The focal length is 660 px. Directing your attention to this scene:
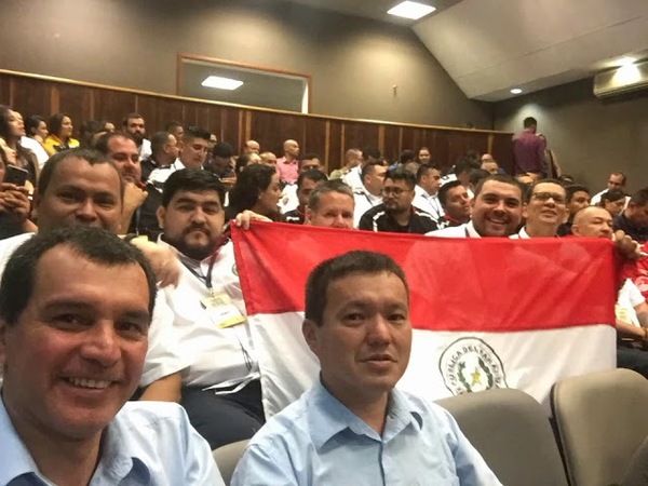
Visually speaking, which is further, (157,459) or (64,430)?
(157,459)

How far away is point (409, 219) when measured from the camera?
4.58 metres

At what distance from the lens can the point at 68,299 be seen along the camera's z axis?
36.7 inches

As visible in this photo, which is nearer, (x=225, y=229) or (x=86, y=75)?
(x=225, y=229)

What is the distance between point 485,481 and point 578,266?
141 cm

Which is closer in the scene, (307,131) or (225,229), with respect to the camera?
(225,229)

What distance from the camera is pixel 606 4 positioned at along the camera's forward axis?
8.48 m

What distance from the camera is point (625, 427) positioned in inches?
84.9

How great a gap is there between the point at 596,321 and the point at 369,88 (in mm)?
8721

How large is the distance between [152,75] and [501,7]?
502 centimetres

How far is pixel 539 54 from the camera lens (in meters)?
9.88

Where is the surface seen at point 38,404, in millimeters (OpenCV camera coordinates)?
(-394, 222, 912)

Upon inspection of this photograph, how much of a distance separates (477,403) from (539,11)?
858 cm

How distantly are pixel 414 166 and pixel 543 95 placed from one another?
16.1 ft

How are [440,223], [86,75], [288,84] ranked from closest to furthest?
[440,223] < [86,75] < [288,84]

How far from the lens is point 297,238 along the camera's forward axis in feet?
7.99

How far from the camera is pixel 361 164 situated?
308 inches

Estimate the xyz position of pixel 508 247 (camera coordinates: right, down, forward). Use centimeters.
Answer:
(74, 2, 265)

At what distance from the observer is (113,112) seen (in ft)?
27.5

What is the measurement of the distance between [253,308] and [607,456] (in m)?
1.24

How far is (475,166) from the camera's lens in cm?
770

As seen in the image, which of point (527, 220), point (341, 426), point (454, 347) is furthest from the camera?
point (527, 220)

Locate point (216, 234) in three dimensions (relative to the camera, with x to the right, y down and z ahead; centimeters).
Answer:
(-41, -3, 251)
